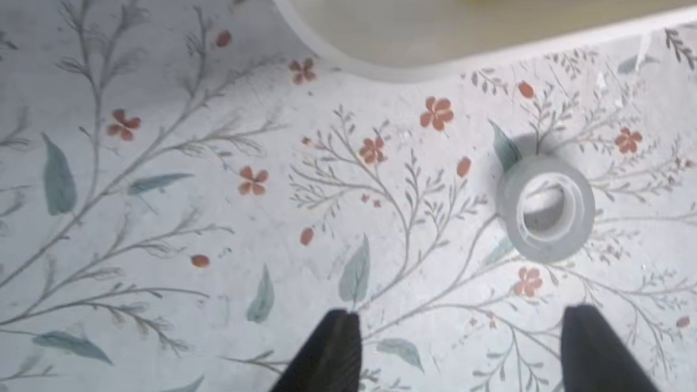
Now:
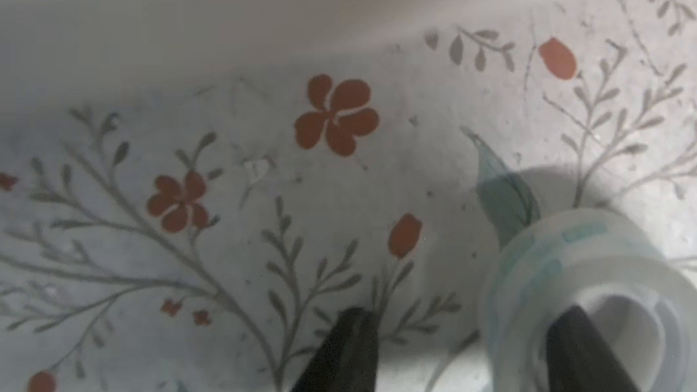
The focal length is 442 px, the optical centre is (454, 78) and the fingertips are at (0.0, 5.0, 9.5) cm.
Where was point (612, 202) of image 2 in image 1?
[553, 152]
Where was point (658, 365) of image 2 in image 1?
[572, 219]
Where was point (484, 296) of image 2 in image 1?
[498, 194]
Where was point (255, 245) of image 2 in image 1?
[401, 170]
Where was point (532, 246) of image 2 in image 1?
[518, 168]
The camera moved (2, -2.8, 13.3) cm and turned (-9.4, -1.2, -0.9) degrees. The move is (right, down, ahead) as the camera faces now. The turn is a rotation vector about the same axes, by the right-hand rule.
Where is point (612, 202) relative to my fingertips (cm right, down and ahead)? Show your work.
Match in image 1: (553, 152)
Lens distortion: small
Without the rotation = (553, 152) rotated by (9.4, 1.2, 0.9) degrees = (561, 81)
Shift in y = 81 - 202 = -121 px
Pixels from centre = 81 - 78 = 3 px
Depth = (focal length · move down - pixels from centre · move ahead) / shift = (442 · (-2.8) - 3 · 13.3) / (-121) = (-1237.6 - 39.9) / (-121) = -1277.5 / (-121) = 10.6 cm
Right of the camera ≈ 3.8 cm
Down from the camera ≈ 2.8 cm
From the fingertips = (right, down, depth) - fingertips = (3.8, 2.8, 10.6) - (0.0, 5.0, 9.5) = (3.8, -2.2, 1.1) cm
Would the fingertips close on that exact spot? no
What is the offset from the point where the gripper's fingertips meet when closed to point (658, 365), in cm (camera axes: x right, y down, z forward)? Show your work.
Match in image 1: (572, 219)
Lens distortion: small
Without the rotation = (572, 219) rotated by (9.4, 1.2, 0.9) degrees = (576, 145)
Shift in y = 145 - 365 = -220 px
Pixels from centre = 145 - 78 = 67 px
Depth = (focal length · move down - pixels from centre · move ahead) / shift = (442 · (-2.8) - 67 · 13.3) / (-220) = (-1237.6 - 891.1) / (-220) = -2128.7 / (-220) = 9.7 cm
Right of the camera ≈ 4.5 cm
Down from the camera ≈ 5.9 cm
From the fingertips = (right, down, depth) - fingertips = (4.5, 5.9, 9.7) - (0.0, 5.0, 9.5) = (4.5, 0.9, 0.2) cm
Would the fingertips close on that exact spot? maybe
